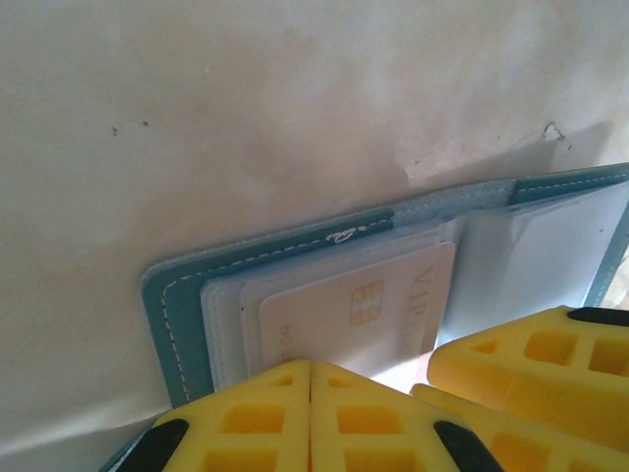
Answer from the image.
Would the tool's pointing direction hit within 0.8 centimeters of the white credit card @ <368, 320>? no
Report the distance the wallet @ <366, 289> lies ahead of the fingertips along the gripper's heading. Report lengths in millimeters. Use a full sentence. Counting only the direction the gripper points, the wallet @ <366, 289> is ahead of the jaw tips by 8 millimeters.
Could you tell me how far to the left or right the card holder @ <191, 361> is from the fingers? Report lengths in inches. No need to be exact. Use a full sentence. The lateral shift required before the jaws line up with the card holder @ <191, 361> is 1 inch to the left.
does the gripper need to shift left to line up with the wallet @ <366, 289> no
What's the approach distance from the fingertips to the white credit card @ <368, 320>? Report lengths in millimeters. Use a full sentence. Projected onto the approach axis, the distance from the fingertips to the white credit card @ <368, 320> comes to 9 millimeters.
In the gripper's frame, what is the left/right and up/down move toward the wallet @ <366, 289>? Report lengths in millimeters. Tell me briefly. You'd move 13 millimeters right and 21 millimeters up.
